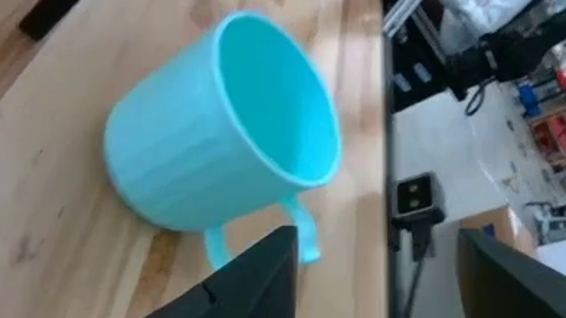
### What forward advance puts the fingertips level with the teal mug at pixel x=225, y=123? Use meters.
0.081 m.

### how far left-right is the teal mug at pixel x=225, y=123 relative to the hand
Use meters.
0.056 m left.

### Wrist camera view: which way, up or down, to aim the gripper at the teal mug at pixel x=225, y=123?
Up.

